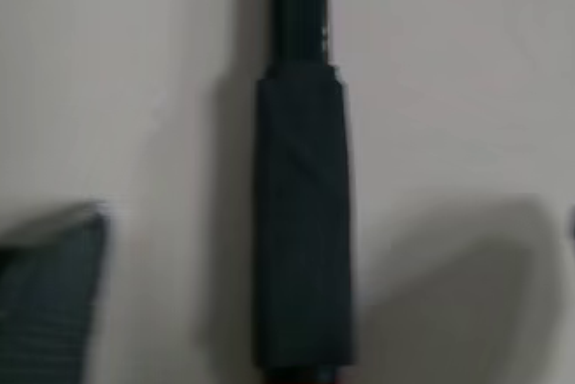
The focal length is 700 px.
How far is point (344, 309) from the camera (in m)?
0.094
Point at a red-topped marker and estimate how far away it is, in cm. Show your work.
Pixel: (304, 265)
Edges: (256, 164), (347, 164)
Size in the image = 347 - 256 = 91 px
Actual size: about 1.3 cm
Distance from the camera = focal length * actual size / size in the image = 700 * 1.3 / 91 = 10.0 cm
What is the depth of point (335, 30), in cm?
10.9
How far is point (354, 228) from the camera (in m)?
0.102
